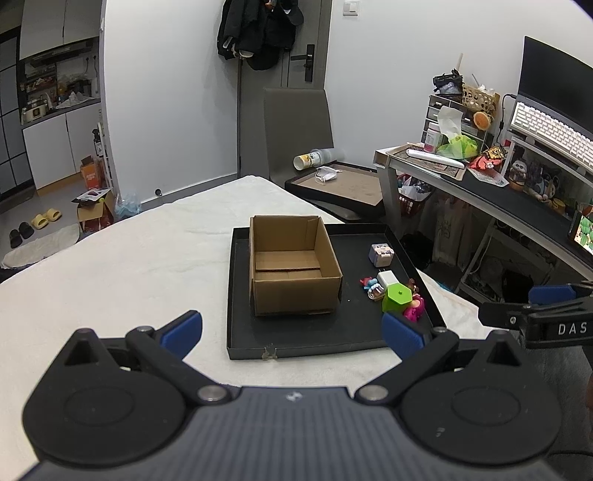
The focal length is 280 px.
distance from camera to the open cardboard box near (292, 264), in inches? ~22.8 in.
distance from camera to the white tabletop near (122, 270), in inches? ~21.5 in.
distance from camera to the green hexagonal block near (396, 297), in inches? ~18.7 in.
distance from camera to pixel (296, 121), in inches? ~41.9 in.
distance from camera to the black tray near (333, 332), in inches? ~18.1 in.
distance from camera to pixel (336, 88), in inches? ~43.4 in.
